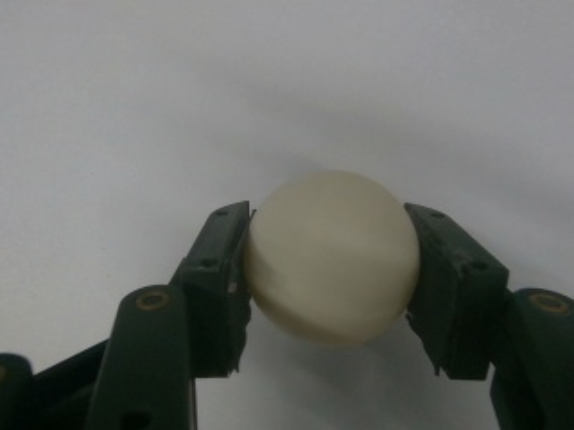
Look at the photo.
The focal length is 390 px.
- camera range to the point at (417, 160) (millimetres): 145
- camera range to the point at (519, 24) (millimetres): 161
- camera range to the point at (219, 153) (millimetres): 150
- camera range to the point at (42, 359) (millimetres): 129
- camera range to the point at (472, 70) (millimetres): 156
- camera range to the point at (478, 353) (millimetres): 74
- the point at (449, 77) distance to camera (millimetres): 155
